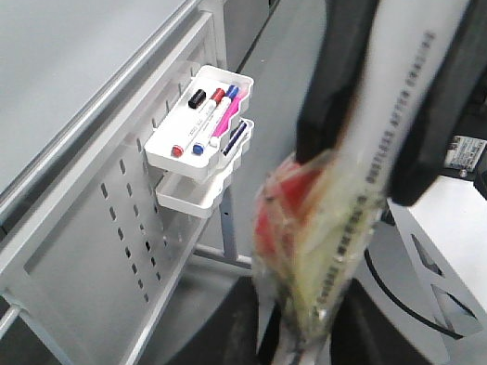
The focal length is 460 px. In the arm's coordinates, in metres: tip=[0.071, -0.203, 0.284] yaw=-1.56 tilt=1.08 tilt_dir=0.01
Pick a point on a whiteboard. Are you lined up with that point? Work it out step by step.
Whiteboard: at (70, 28)
Where the gripper would land if lowered vertically: (295, 309)
Error right in the picture ≈ -0.192 m
Error up in the picture ≈ 0.304 m
Picture right, in the arm's axes = (cos(yaw), sin(yaw)) = (cos(-1.56), sin(-1.56)) = (0.011, -1.000)
Picture up, in the arm's axes = (-sin(yaw), cos(yaw)) = (1.000, 0.011)
Move = error right × picture right + error up × picture up = -0.192 × (0.011, -1.000) + 0.304 × (1.000, 0.011) = (0.302, 0.195) m
New position = tip + move = (0.071, -0.203) + (0.302, 0.195) = (0.373, -0.008) m
Length of the move = √(0.302² + 0.195²) = 0.359 m
Lined up (within 0.02 m)? 0.359 ≥ 0.02, so no
